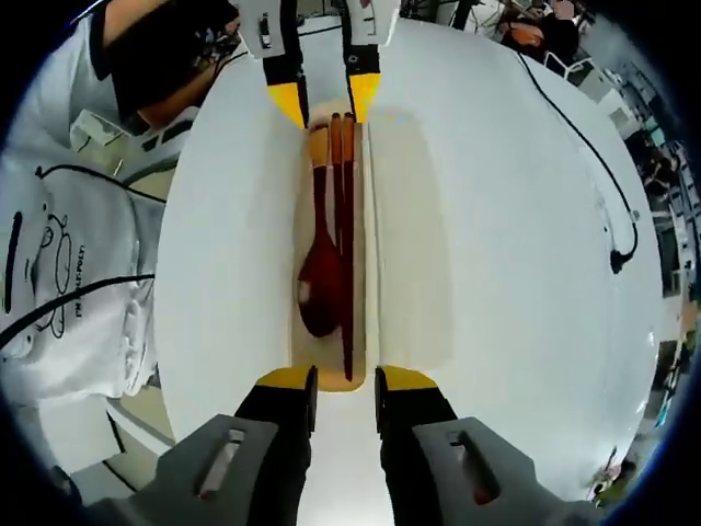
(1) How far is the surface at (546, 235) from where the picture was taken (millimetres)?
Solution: About 175 millimetres.
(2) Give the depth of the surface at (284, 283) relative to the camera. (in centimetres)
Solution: The surface at (284, 283) sits about 17.2 centimetres away.
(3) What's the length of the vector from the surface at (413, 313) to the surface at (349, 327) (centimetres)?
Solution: My estimate is 4.9 centimetres.
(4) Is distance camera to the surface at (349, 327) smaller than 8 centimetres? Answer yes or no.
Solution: No.
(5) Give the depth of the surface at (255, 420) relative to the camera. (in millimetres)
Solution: It's 61 millimetres away.
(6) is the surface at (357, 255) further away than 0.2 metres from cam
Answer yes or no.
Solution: No.
